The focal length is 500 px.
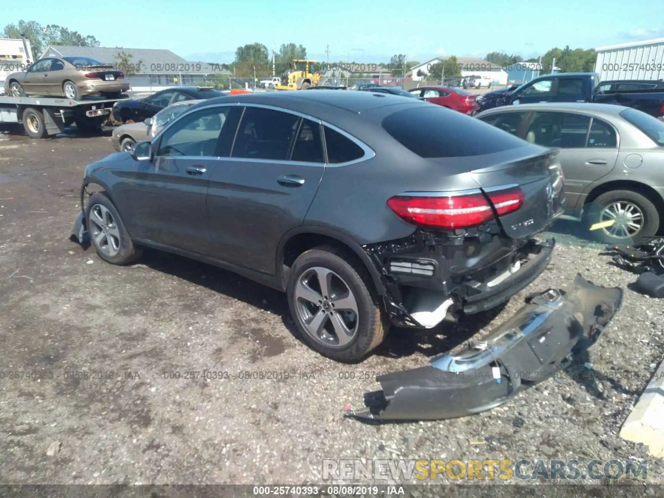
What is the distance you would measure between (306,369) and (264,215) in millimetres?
1158

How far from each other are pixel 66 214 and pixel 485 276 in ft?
21.7

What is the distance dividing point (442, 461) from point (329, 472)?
0.61 m

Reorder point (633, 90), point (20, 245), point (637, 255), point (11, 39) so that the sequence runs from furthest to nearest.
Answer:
1. point (11, 39)
2. point (633, 90)
3. point (20, 245)
4. point (637, 255)

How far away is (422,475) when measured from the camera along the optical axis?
8.58 ft

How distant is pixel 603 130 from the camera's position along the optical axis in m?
5.69

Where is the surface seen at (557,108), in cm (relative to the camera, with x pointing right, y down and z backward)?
(274, -171, -609)

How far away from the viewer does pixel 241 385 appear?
132 inches

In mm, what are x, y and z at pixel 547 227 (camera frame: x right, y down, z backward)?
(1495, -150, -3477)

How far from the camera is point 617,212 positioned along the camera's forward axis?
18.4 feet

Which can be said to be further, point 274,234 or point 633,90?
point 633,90

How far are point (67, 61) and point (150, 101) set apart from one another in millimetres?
3098

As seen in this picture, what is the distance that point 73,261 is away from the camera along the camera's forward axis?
562cm

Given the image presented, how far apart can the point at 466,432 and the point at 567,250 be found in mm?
3504

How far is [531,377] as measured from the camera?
304 cm

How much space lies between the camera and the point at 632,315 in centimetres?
416

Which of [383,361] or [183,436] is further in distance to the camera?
[383,361]

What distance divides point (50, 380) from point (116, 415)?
2.36 feet

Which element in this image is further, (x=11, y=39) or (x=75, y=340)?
(x=11, y=39)

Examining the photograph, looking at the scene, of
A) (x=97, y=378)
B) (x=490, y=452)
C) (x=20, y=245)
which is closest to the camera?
(x=490, y=452)

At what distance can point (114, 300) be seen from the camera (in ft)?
15.2

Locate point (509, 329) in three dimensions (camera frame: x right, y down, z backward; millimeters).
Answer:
(1188, 540, -3355)

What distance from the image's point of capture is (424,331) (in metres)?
3.99
